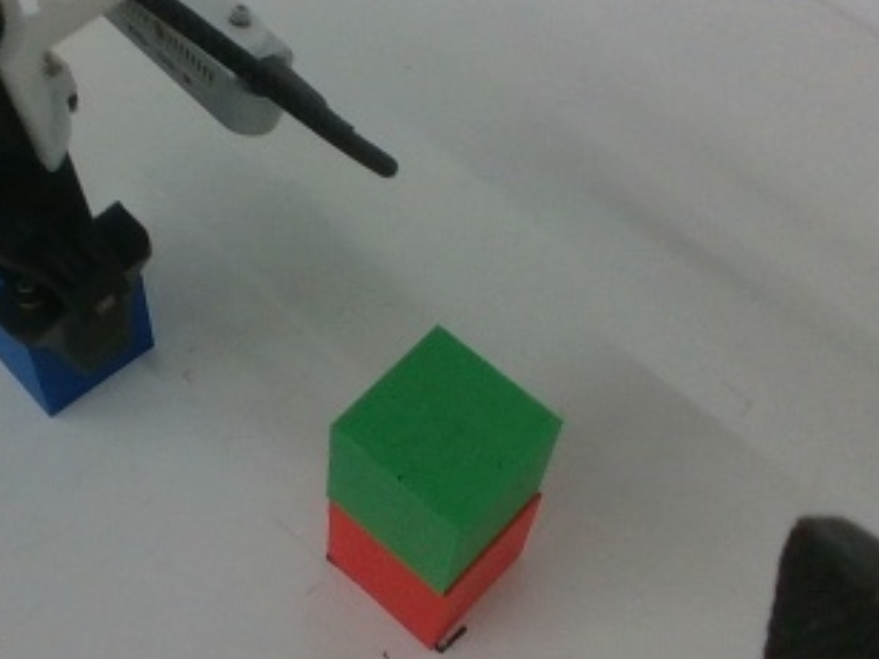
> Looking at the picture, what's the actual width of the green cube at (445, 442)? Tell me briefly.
Around 0.057 m across.
